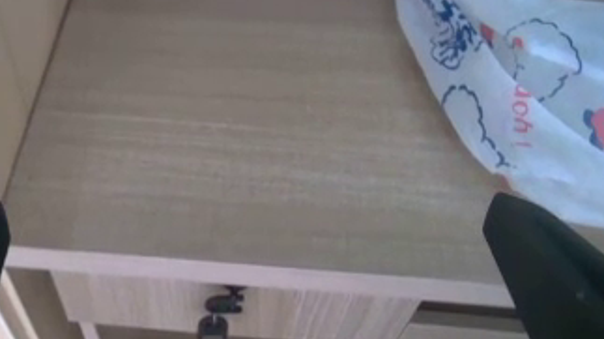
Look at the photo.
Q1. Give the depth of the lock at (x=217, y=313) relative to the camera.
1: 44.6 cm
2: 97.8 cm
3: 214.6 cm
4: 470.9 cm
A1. 1

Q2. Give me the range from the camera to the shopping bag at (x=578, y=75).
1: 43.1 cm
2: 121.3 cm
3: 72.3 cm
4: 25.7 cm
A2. 1

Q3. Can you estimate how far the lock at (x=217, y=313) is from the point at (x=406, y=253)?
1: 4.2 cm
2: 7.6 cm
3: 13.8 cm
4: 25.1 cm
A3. 3

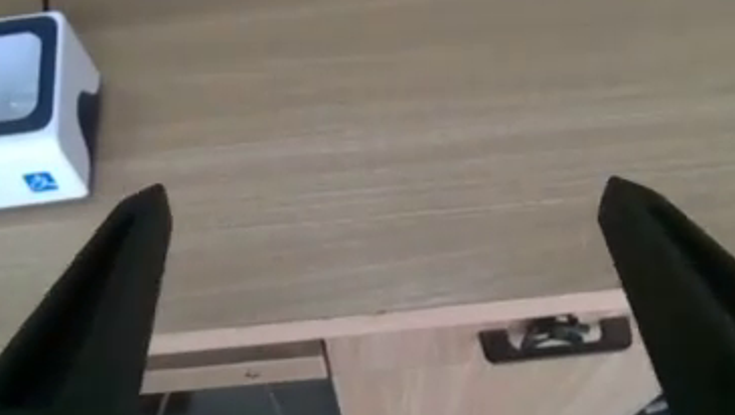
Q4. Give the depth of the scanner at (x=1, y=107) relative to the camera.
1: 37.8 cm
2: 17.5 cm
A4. 1

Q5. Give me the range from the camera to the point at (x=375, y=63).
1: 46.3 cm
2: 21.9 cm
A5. 1

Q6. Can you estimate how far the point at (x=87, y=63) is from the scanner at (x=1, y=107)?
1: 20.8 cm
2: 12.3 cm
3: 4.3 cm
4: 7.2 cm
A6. 4

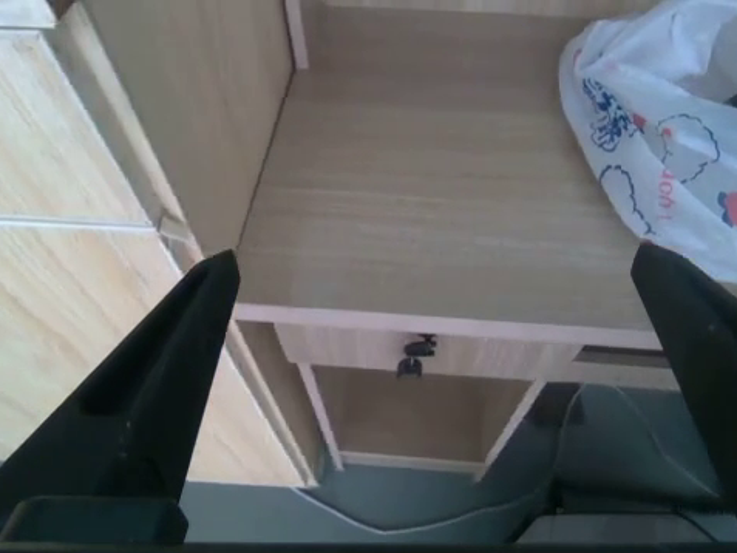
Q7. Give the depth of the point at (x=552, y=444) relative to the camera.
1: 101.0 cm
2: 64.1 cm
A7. 1

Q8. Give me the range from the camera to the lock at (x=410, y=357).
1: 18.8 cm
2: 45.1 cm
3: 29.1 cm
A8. 2

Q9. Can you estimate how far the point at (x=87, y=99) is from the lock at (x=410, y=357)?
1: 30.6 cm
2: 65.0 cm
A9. 1

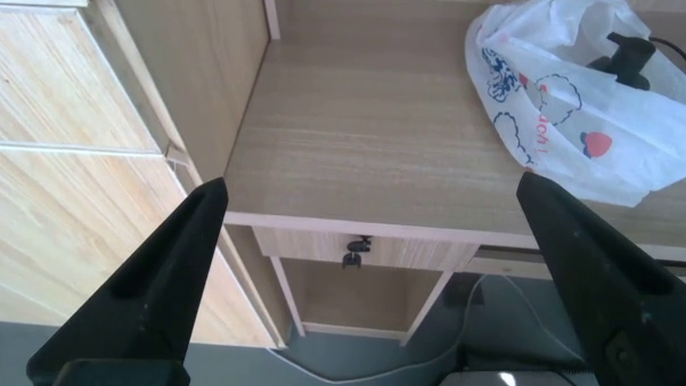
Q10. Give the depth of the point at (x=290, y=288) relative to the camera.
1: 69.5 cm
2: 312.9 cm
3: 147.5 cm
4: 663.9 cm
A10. 1

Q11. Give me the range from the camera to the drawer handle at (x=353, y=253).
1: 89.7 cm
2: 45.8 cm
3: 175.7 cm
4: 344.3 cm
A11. 2

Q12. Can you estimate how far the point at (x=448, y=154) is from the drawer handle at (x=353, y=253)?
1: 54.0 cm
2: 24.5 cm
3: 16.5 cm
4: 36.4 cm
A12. 3

